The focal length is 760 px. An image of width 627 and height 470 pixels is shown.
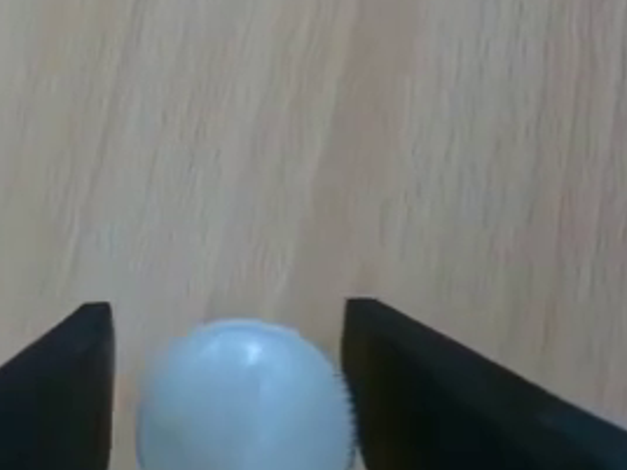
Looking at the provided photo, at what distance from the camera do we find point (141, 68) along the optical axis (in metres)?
0.163

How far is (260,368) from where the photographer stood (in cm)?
9.2

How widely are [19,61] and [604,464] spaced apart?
145 mm

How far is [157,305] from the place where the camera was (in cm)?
15.7

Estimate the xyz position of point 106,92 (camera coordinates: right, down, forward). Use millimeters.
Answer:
(-46, -32, 163)

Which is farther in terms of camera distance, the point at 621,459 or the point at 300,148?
the point at 300,148

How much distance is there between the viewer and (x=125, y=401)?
0.156 meters

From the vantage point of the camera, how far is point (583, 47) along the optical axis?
6.26 inches

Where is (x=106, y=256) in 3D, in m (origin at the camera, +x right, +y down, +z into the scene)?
(-0.045, 0.005, 0.159)

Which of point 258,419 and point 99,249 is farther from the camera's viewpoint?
point 99,249

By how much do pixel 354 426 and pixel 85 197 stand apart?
0.088m

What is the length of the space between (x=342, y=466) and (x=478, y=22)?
0.100 meters

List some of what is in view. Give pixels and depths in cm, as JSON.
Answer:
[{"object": "white cap", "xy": [246, 436], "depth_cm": 9.1}]

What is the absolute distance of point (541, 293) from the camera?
154 millimetres

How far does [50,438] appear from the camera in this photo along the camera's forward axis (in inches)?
2.62

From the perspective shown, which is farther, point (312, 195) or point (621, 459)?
point (312, 195)

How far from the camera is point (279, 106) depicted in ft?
0.527
